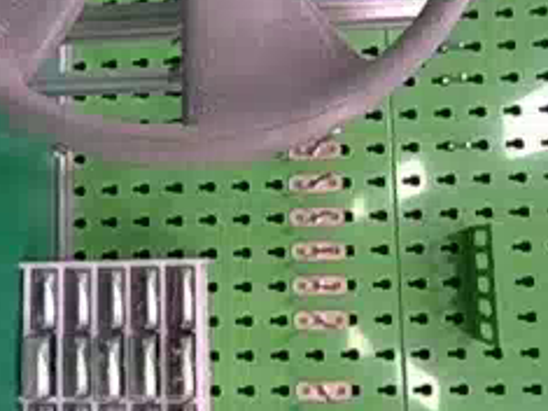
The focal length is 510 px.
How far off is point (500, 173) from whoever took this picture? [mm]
I'd estimate 784 mm.
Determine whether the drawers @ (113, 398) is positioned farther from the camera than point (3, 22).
yes
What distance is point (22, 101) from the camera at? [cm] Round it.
Roughly 19 cm.
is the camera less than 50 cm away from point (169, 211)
no
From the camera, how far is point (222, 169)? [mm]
Close to 753 mm.
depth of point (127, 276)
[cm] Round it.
That's 57 cm.
